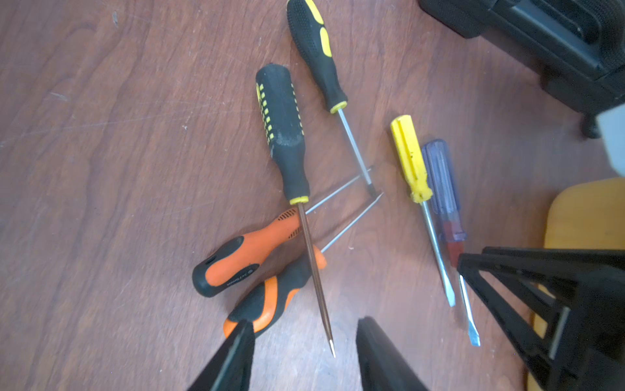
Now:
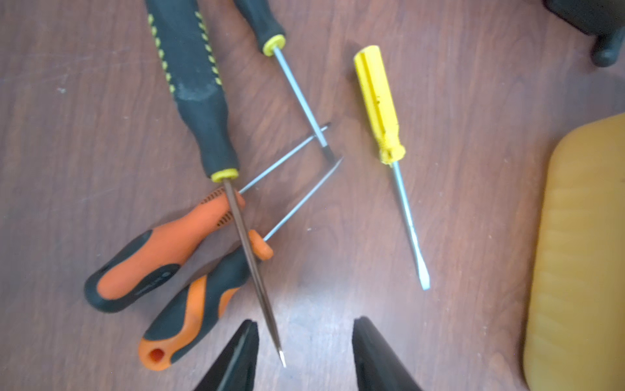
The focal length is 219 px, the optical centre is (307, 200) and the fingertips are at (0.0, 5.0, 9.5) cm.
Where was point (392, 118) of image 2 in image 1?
[422, 168]
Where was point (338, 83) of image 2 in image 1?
[381, 136]
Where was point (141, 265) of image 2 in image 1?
[237, 262]
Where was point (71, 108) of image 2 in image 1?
[189, 140]
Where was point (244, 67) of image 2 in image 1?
[313, 120]
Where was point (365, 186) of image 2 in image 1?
[397, 218]
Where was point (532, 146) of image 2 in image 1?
[534, 197]
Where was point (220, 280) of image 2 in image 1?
[287, 281]
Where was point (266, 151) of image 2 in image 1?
[323, 184]
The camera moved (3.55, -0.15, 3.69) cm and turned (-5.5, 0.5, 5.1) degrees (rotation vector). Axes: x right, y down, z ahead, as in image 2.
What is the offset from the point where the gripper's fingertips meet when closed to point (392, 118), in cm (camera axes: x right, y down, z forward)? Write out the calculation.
Same point in image 1: (422, 168)
Lens distortion: small
With the camera's turn undone = (422, 168) rotated by (5.5, -0.5, -5.1) degrees = (418, 136)
Shift in x = 418 − 392 = 26 px
Pixels from centre = 418 − 307 = 111 px
Depth = (focal length × move right − pixels from centre × move ahead) ÷ shift = (219 × 3.55 − 111 × 3.69) ÷ 26 = (777.45 − 409.59) ÷ 26 = 367.86 ÷ 26 = 14.1 cm
Right of the camera ≈ 5.5 cm
Down from the camera ≈ -5.0 cm
Offset = (right, down, depth) − fingertips = (5.5, -5.0, 14.1) − (0.0, 5.0, 9.5) = (5.5, -10.0, 4.6) cm
Is that point where the fingertips would close? no
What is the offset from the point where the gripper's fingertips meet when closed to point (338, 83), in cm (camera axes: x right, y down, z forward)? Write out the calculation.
Same point in image 1: (381, 136)
Lens distortion: small
With the camera's turn undone = (381, 136) rotated by (5.5, -0.5, -5.1) degrees = (374, 106)
Shift in x = 374 − 338 = 36 px
Pixels from centre = 374 − 307 = 67 px
Depth = (focal length × move right − pixels from centre × move ahead) ÷ shift = (219 × 3.55 − 67 × 3.69) ÷ 36 = (777.45 − 247.23) ÷ 36 = 530.22 ÷ 36 = 14.7 cm
Right of the camera ≈ 2.1 cm
Down from the camera ≈ -7.3 cm
Offset = (right, down, depth) − fingertips = (2.1, -7.3, 14.7) − (0.0, 5.0, 9.5) = (2.1, -12.3, 5.2) cm
Is that point where the fingertips would close? no
